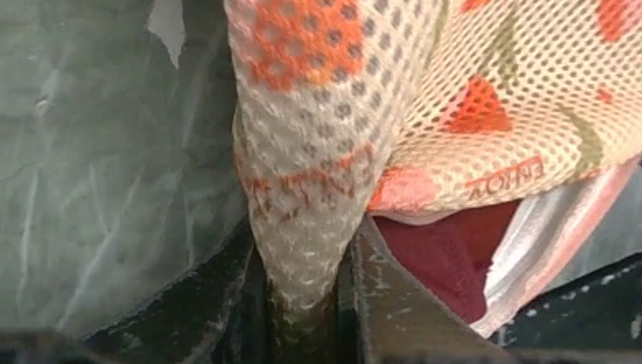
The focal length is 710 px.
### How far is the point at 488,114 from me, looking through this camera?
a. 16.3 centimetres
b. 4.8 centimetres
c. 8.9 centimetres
a. 16.3 centimetres

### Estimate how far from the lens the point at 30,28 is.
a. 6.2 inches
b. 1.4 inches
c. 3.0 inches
a. 6.2 inches

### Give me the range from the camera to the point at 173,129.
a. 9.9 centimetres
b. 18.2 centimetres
b. 18.2 centimetres

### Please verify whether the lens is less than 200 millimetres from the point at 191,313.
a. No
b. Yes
b. Yes

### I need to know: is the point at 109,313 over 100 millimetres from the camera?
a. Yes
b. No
a. Yes

